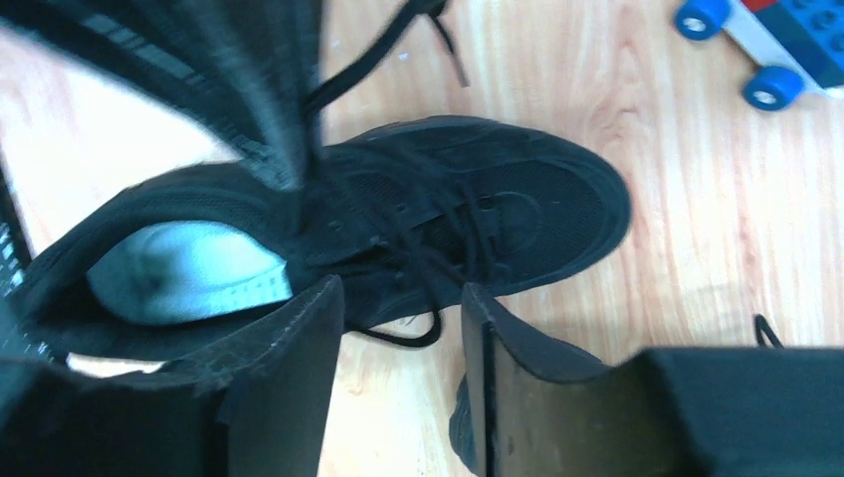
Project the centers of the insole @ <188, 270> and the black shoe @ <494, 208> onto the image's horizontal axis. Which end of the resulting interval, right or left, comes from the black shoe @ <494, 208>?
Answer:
right
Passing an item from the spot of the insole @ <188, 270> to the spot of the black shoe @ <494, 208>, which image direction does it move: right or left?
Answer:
right
